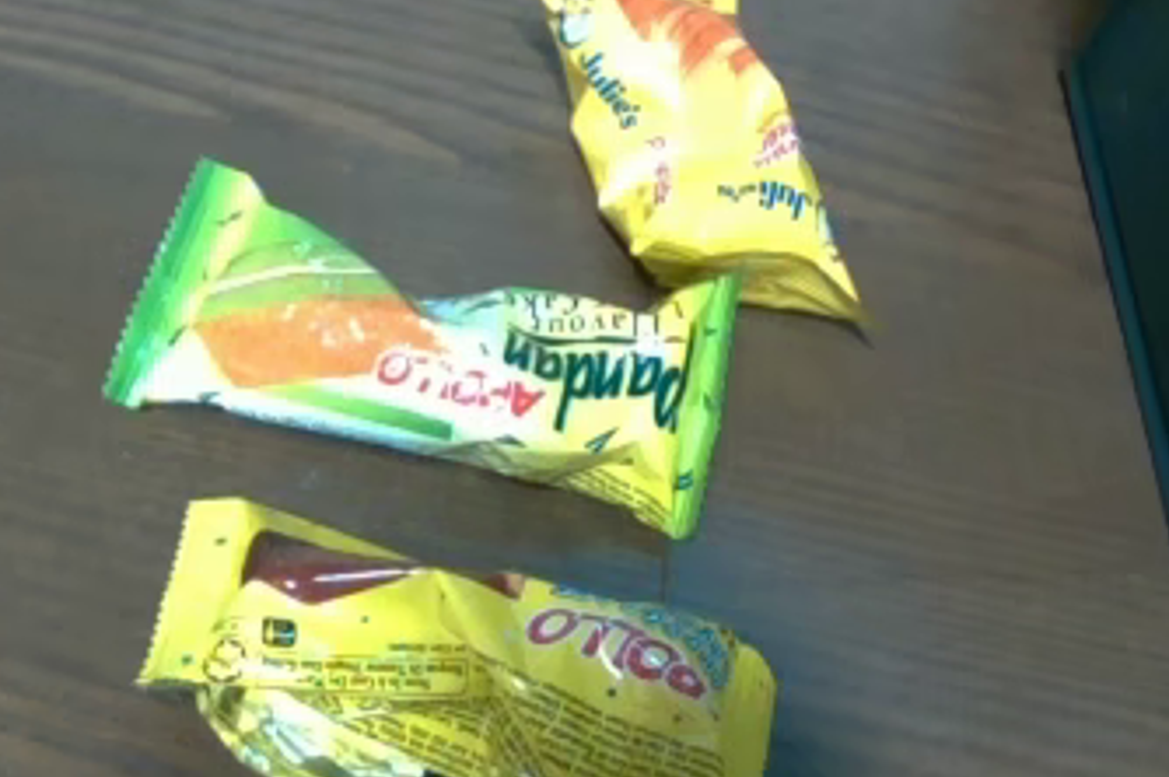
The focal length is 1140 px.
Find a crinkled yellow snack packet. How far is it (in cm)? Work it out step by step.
Position in the image: (708, 194)
Edge pixels: (593, 180), (788, 110)
Span in pixels = sqrt((788 - 593)**2 + (180 - 110)**2) = 207 px
True span ~ 4.7 cm
Distance = focal length * true span / span in pixels = 1140 * 4.7 / 207 = 25.9 cm
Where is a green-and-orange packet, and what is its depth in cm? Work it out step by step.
Position in the image: (544, 386)
Edge pixels: (147, 273), (719, 411)
Span in pixels = sqrt((719 - 147)**2 + (411 - 273)**2) = 588 px
True span ~ 12.0 cm
Distance = focal length * true span / span in pixels = 1140 * 12.0 / 588 = 23.3 cm
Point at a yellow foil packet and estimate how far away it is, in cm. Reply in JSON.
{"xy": [519, 719], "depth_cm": 18.4}
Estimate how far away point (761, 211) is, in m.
0.254
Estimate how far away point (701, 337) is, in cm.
22.6
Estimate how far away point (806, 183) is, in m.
0.260
